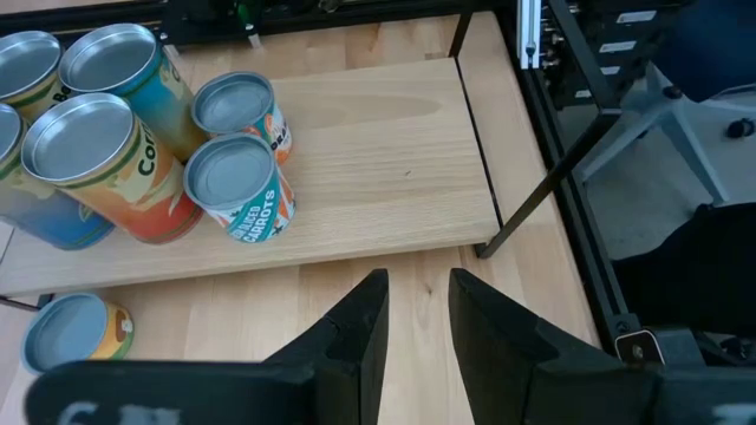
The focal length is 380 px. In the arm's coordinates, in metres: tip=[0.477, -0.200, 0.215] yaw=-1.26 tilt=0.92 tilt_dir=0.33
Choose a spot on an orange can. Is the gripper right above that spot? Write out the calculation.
Orange can: pixel (92, 151)
Where the gripper would land: (405, 392)
Offset right in the picture ≈ -0.188 m
Offset up in the picture ≈ 0.116 m
Picture right, in the arm's axes = (cos(yaw), sin(yaw)) = (cos(-1.26), sin(-1.26)) = (0.306, -0.952)
Picture up, in the arm's axes = (-sin(yaw), cos(yaw)) = (0.952, 0.306)
Move = offset right × picture right + offset up × picture up = -0.188 × (0.306, -0.952) + 0.116 × (0.952, 0.306) = (0.053, 0.214) m
Target = tip + move = (0.477, -0.200) + (0.053, 0.214) = (0.530, 0.014) m
Distance to move = √(0.053² + 0.214²) = 0.220 m
Lined up (within 0.02 m)? 0.220 ≥ 0.02, so no
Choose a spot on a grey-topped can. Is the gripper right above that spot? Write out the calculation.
Grey-topped can: pixel (234, 106)
Where the gripper would land: (405, 392)
Offset right in the picture ≈ -0.129 m
Offset up in the picture ≈ 0.193 m
Picture right, in the arm's axes = (cos(yaw), sin(yaw)) = (cos(-1.26), sin(-1.26)) = (0.306, -0.952)
Picture up, in the arm's axes = (-sin(yaw), cos(yaw)) = (0.952, 0.306)
Move = offset right × picture right + offset up × picture up = -0.129 × (0.306, -0.952) + 0.193 × (0.952, 0.306) = (0.144, 0.182) m
Target = tip + move = (0.477, -0.200) + (0.144, 0.182) = (0.621, -0.018) m
Distance to move = √(0.144² + 0.182²) = 0.232 m
Lined up (within 0.02 m)? 0.232 ≥ 0.02, so no
